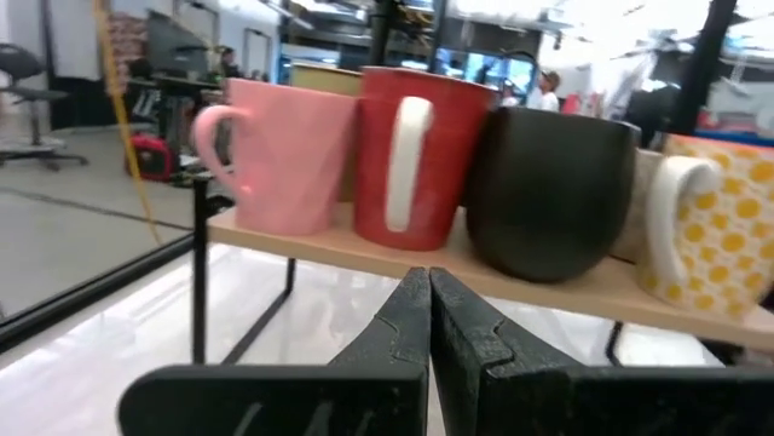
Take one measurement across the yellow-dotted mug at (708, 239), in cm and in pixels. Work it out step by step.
Actual size ≈ 10.9 cm
Endpoints: (698, 310), (724, 143)
Size in the image = √((724 − 698)² + (310 − 143)²) = 169 px
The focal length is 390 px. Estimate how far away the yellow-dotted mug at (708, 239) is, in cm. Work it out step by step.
Depth = focal length × actual size ÷ size in the image = 390 × 10.9 ÷ 169 = 25.2 cm
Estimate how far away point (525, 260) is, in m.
0.256
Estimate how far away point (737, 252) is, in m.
0.237
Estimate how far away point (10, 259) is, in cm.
218.0
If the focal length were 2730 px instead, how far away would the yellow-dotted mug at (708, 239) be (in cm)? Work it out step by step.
Depth = focal length × actual size ÷ size in the image = 2730 × 10.9 ÷ 169 = 176.1 cm
